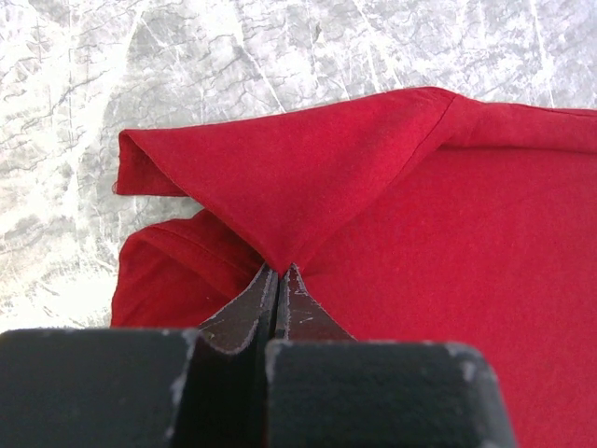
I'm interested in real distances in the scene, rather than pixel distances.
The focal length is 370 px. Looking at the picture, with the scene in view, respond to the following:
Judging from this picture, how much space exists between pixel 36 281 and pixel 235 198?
104 millimetres

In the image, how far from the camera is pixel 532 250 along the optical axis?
0.986 ft

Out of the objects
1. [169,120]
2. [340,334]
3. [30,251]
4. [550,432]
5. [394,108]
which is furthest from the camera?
[550,432]

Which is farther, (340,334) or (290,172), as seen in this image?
(290,172)

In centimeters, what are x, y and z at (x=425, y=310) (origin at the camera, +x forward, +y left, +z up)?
(25.5, -9.0, -5.9)

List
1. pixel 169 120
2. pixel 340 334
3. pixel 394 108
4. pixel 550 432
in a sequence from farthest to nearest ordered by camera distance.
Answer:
pixel 550 432
pixel 394 108
pixel 169 120
pixel 340 334

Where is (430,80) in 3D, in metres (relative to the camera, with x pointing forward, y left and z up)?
(0.288, -0.106, 0.116)

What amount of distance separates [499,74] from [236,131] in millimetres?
256

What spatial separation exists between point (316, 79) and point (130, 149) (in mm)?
131

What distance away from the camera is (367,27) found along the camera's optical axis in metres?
0.271

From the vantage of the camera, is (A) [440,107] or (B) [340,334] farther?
(A) [440,107]

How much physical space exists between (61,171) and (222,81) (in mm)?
104

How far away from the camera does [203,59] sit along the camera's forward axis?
0.723 feet

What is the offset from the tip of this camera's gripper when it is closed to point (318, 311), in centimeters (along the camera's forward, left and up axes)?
(-5.6, -1.1, -0.4)

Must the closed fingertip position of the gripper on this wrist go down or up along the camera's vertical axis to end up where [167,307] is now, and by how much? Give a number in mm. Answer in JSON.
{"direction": "down", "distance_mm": 24}

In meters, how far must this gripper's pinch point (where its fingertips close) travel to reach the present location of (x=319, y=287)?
0.084

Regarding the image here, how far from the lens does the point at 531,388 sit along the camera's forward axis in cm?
28.4

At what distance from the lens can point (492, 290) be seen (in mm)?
280

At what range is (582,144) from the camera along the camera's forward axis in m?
0.328

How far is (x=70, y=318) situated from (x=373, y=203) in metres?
0.188

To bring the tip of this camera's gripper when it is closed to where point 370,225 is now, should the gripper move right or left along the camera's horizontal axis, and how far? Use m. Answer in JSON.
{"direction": "right", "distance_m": 0.055}

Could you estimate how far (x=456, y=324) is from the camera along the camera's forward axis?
264mm

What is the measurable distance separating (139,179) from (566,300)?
0.348m

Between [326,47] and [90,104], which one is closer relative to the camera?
[90,104]

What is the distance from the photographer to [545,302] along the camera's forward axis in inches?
11.82

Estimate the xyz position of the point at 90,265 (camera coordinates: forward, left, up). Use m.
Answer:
(0.184, 0.105, -0.020)

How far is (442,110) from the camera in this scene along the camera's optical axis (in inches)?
9.59
